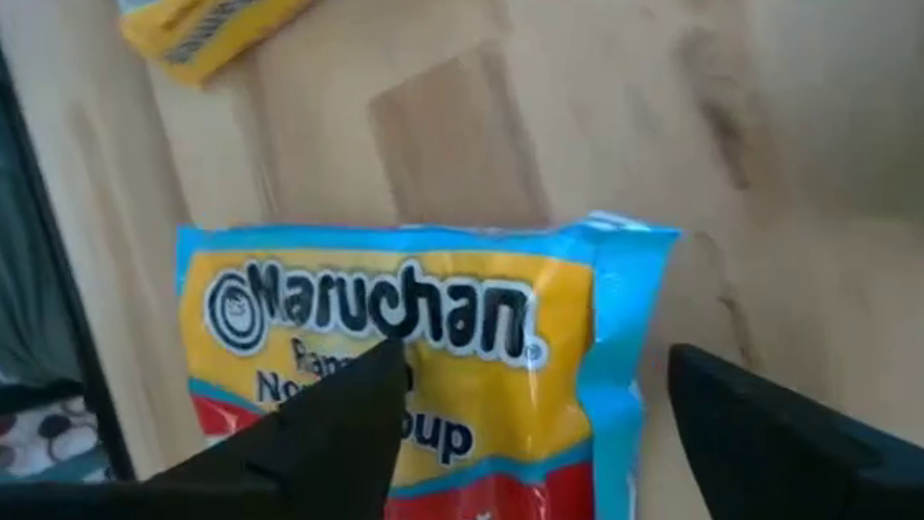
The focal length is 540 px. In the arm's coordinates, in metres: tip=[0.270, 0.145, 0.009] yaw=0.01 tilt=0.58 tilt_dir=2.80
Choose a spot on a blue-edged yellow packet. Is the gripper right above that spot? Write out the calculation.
Blue-edged yellow packet: at (423, 383)
Going straight down, the gripper lands at: (542, 366)
Offset right in the picture ~ -0.019 m
Offset up in the picture ~ -0.003 m
Picture right, in the arm's axes = (cos(yaw), sin(yaw)) = (cos(0.01), sin(0.01)) = (1.000, 0.010)
Picture up, in the arm's axes = (-sin(yaw), cos(yaw)) = (-0.010, 1.000)
Move = offset right * picture right + offset up * picture up = -0.019 * (1.000, 0.010) + (-0.003) * (-0.010, 1.000) = (-0.019, -0.003) m
New position = tip + move = (0.270, 0.145) + (-0.019, -0.003) = (0.251, 0.142) m
Length of the move = sqrt((-0.019)**2 + (-0.003)**2) = 0.019 m
Lined up (within 0.02 m)? 0.019 < 0.02, so yes
